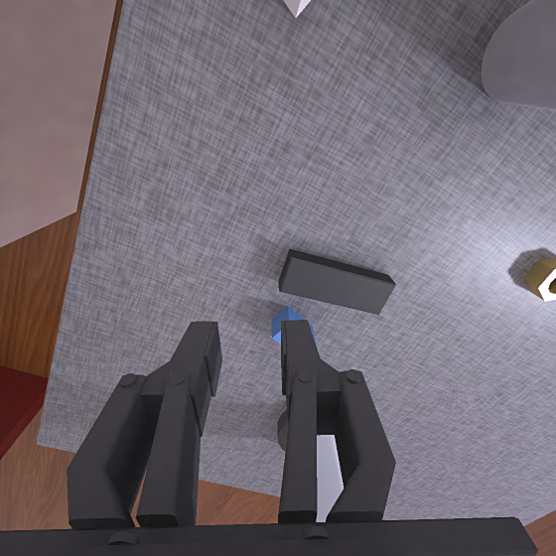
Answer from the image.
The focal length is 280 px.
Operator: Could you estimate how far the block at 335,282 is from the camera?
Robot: roughly 0.230 m
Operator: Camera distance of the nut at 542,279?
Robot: roughly 0.242 m
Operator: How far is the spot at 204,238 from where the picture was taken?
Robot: roughly 0.227 m
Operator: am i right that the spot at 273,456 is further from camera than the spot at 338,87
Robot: yes
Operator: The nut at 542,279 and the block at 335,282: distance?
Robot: roughly 0.181 m
